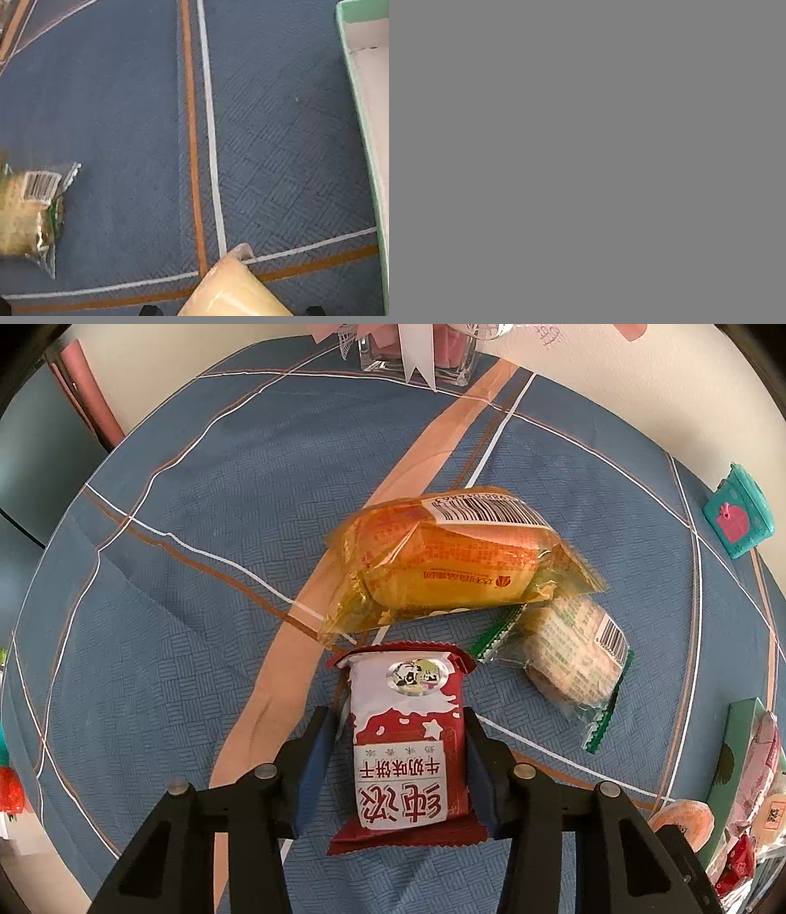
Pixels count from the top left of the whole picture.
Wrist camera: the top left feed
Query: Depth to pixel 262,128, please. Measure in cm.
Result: Somewhere near 15.4 centimeters.
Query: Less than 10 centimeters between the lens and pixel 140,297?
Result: no
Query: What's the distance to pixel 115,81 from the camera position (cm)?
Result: The depth is 21.1 centimeters.
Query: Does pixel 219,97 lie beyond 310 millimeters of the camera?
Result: no
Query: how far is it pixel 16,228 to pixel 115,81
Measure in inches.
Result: About 4.1 inches, straight-line.
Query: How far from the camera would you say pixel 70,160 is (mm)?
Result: Close to 203 millimeters.
